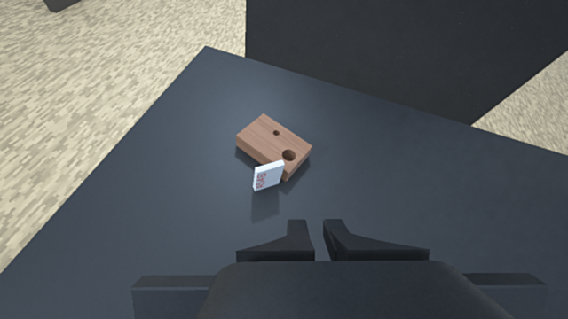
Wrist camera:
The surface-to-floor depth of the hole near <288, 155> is 0.022 meters.
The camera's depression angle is 55°.
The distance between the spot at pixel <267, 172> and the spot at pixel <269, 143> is 0.065 meters.
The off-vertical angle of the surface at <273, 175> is 0°.
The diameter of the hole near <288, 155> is 0.021 meters.
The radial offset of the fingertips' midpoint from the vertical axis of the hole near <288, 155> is 0.152 meters.
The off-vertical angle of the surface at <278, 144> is 90°.
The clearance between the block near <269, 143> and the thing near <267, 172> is 0.005 meters.
